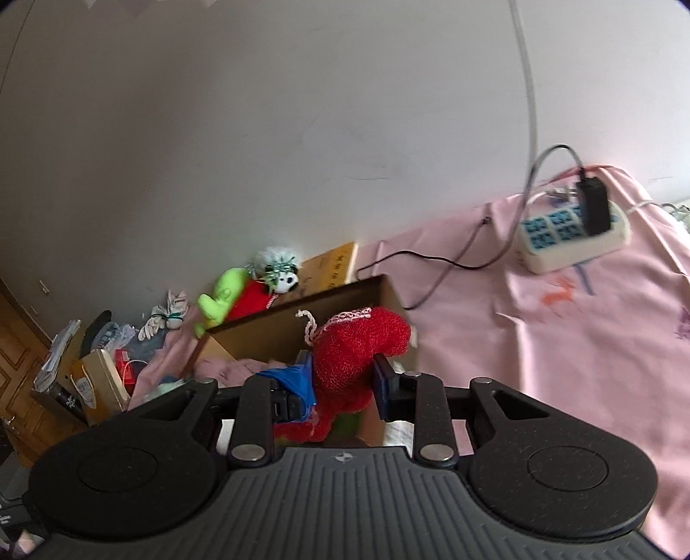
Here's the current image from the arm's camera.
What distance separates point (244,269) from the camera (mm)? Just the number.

771

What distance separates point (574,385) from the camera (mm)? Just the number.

244

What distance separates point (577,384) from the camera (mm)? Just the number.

243

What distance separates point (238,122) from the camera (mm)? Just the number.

540

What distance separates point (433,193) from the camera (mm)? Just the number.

570

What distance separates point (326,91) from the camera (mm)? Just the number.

483

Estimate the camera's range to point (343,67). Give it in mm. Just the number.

451

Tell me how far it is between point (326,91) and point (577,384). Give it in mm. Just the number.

553

